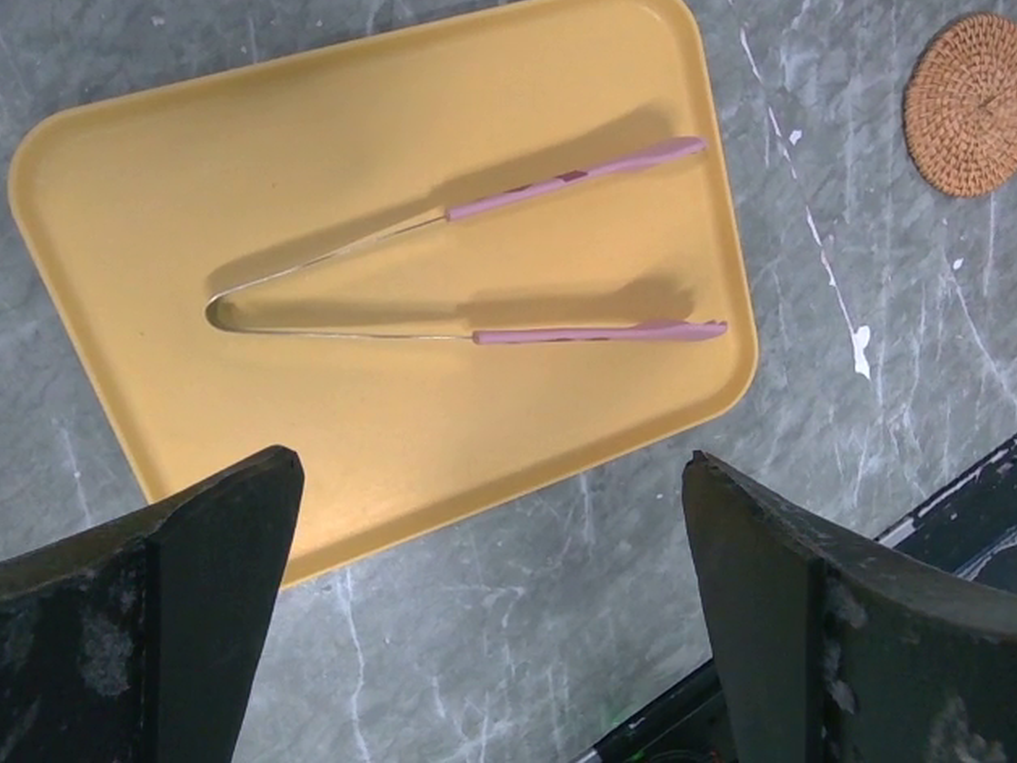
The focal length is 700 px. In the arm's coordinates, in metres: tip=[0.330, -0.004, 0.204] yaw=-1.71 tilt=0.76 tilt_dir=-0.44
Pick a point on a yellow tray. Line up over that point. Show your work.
Yellow tray: pixel (206, 179)
Going straight down, the gripper lands at: (393, 348)
Gap right in the image ≈ -0.078 m
Gap up in the image ≈ 0.075 m
Image right, in the arm's axes = (cos(yaw), sin(yaw)) = (cos(-1.71), sin(-1.71)) = (-0.139, -0.990)
Image up, in the arm's axes = (-sin(yaw), cos(yaw)) = (0.990, -0.139)
Move = gap right × image right + gap up × image up = -0.078 × (-0.139, -0.990) + 0.075 × (0.990, -0.139) = (0.085, 0.067) m
Target = tip + move = (0.330, -0.004) + (0.085, 0.067) = (0.415, 0.063) m
Length of the move = √(0.085² + 0.067²) = 0.108 m
Already lined up (within 0.02 m)? 0.108 ≥ 0.02, so no
